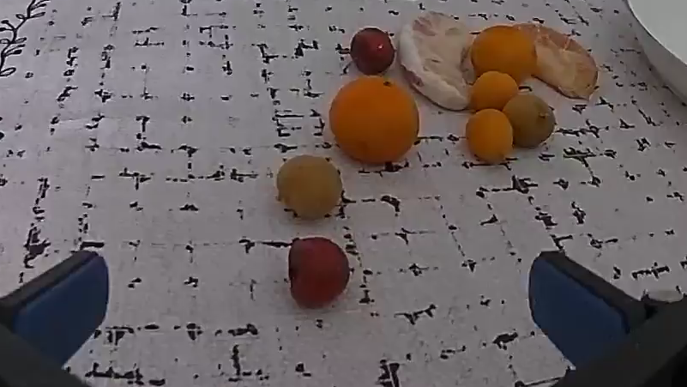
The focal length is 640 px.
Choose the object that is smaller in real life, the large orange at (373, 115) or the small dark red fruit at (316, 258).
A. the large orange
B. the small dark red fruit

B.

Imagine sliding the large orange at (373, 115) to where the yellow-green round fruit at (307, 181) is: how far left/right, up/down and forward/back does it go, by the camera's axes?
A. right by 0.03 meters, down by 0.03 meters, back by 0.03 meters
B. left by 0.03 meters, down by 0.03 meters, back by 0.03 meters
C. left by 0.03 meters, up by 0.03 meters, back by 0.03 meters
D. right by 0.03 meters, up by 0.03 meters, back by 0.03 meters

B.

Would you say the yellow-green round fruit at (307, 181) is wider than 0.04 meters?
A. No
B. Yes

A.

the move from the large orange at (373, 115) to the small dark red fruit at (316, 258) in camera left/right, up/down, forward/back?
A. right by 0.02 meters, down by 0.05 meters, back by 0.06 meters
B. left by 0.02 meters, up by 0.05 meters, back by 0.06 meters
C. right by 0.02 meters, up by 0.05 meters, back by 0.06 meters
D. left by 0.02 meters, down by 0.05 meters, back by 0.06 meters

D.

